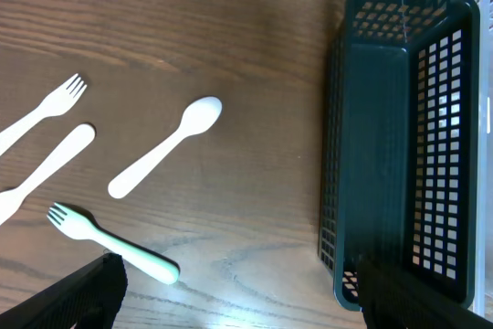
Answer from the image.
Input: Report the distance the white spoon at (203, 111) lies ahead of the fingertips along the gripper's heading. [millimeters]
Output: 255 millimeters
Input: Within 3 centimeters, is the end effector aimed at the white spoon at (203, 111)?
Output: No
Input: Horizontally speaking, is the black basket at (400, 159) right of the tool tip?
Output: Yes
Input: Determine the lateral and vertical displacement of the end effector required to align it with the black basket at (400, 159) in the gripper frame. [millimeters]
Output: Right by 194 millimeters, then down by 76 millimeters
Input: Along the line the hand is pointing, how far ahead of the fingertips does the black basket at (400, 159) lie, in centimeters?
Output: 24.7 centimeters
